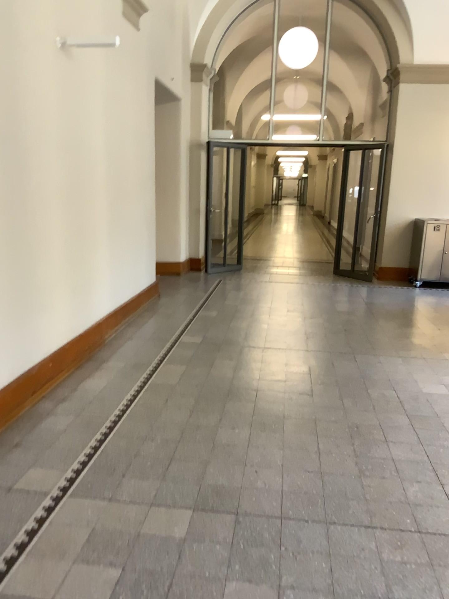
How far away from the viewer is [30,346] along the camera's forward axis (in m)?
3.31

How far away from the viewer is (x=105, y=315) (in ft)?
15.5

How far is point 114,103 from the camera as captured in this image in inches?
185

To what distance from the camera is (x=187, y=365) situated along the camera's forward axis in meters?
4.08

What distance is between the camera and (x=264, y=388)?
3.66 m

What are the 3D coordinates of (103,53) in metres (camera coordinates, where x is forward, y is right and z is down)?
(4.33, -1.05, -2.08)

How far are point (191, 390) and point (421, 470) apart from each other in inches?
63.2

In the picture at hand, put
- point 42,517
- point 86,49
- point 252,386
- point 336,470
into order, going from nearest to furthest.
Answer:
point 42,517 → point 336,470 → point 252,386 → point 86,49

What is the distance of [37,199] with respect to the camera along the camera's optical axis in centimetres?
328

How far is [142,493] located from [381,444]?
140 cm

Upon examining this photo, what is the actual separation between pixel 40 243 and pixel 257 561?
2.40m

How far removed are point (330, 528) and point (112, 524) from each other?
95 cm

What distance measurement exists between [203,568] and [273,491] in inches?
23.9

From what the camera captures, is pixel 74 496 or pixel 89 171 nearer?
pixel 74 496

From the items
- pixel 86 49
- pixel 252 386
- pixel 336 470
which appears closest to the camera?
pixel 336 470

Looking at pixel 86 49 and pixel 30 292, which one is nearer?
pixel 30 292

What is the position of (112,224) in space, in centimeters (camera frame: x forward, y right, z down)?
(477, -107, -65)

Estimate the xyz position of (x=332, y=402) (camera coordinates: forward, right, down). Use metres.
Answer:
(3.45, 0.75, 0.76)

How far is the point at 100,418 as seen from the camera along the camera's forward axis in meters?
3.13

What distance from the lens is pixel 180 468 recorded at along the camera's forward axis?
8.59 feet

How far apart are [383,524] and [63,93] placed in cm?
339

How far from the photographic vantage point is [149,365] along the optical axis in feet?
13.3

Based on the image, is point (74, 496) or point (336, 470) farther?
point (336, 470)
